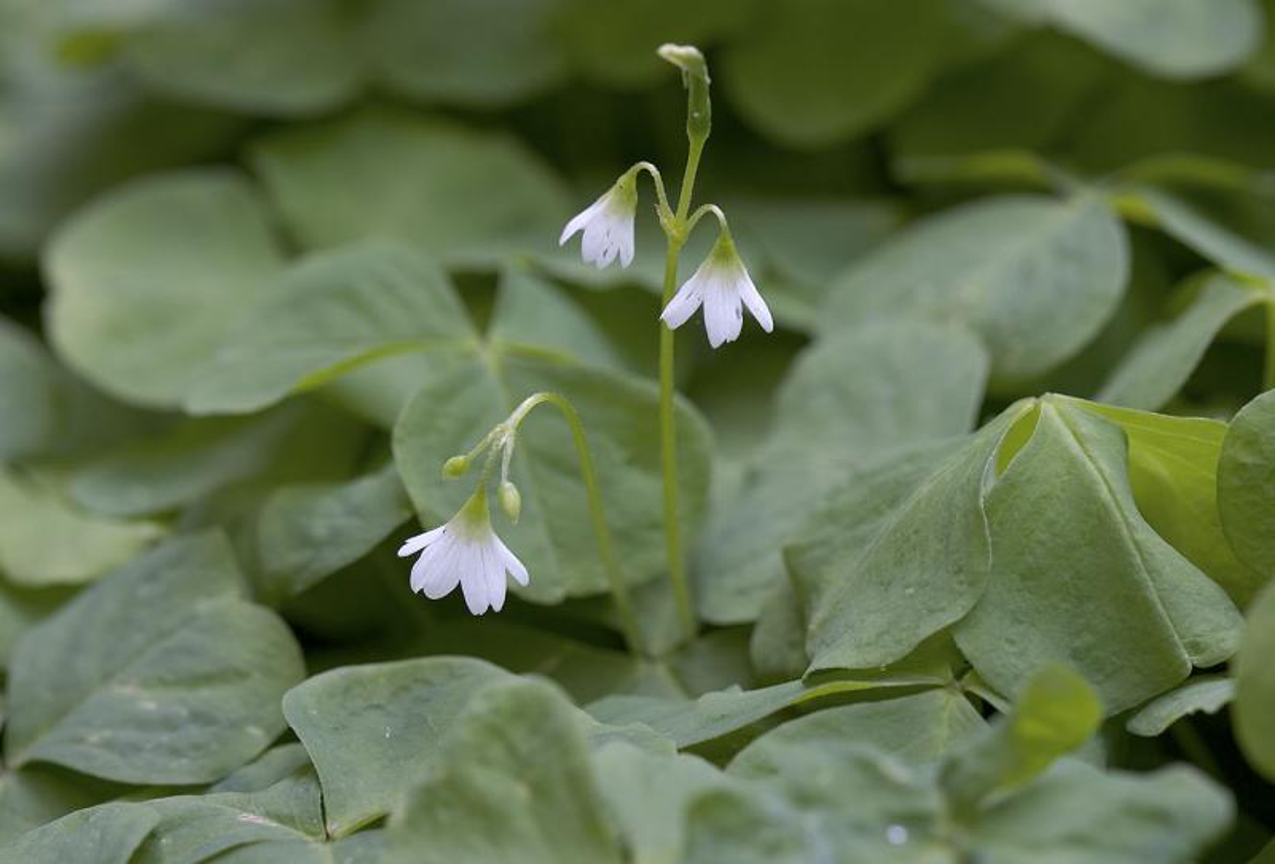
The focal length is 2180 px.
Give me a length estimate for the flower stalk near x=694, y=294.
About 8.7 centimeters.

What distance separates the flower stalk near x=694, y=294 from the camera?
31.8 centimeters or so.

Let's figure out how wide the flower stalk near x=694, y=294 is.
Close to 3.0 centimeters.

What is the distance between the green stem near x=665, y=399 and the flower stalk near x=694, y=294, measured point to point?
My estimate is 2.5 centimeters.

